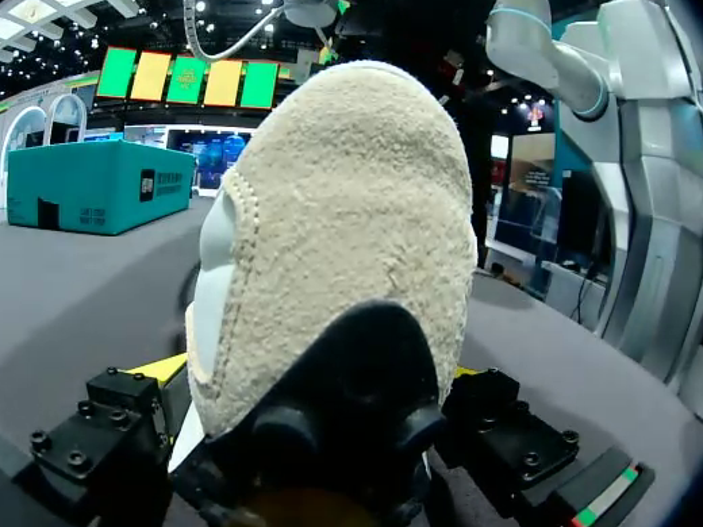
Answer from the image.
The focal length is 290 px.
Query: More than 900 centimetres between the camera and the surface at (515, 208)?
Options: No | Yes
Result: No
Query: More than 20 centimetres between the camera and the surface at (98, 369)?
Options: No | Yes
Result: No
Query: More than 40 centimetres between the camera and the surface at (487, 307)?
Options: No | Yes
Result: No
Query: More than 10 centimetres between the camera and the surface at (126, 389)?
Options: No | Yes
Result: No
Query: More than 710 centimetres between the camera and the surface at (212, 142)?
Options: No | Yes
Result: No
